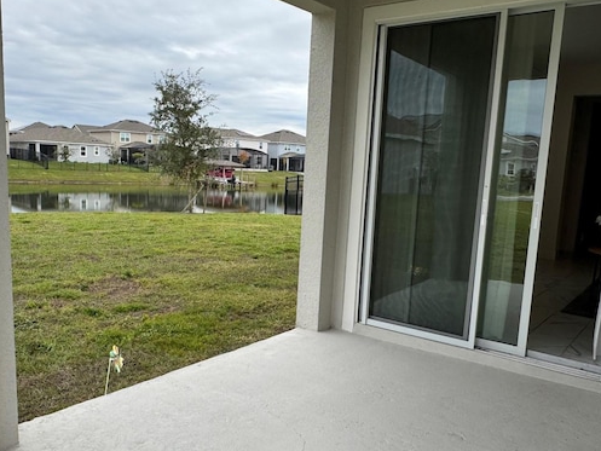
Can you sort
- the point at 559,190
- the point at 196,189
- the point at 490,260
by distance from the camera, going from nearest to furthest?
the point at 490,260 < the point at 559,190 < the point at 196,189

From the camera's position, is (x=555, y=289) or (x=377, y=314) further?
(x=555, y=289)

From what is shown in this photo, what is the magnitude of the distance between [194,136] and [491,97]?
34.2 feet

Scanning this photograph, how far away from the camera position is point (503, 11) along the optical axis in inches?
149

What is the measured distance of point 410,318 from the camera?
4317 mm

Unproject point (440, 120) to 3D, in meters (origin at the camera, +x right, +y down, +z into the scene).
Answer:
(1.08, -0.81, 4.09)

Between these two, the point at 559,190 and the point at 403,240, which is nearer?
the point at 403,240

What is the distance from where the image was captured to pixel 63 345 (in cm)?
396

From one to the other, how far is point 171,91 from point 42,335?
10.0 m

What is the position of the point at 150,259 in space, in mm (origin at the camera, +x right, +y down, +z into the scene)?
(-2117, 480, 7193)

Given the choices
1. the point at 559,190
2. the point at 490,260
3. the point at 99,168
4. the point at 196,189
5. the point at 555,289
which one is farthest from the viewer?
the point at 99,168

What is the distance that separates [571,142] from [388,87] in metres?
5.11

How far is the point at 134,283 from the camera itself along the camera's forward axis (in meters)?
5.95

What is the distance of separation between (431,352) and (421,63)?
89.7 inches

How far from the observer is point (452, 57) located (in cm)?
405

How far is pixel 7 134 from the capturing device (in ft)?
7.03

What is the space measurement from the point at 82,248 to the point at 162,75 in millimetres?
6869

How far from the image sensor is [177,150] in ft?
43.7

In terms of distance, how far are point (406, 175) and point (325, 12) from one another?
1466mm

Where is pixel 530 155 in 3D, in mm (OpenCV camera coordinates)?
(1616, -490, 3750)

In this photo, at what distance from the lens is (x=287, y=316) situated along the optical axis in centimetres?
516

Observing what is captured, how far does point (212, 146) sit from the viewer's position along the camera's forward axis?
1355 centimetres

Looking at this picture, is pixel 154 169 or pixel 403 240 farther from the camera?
pixel 154 169
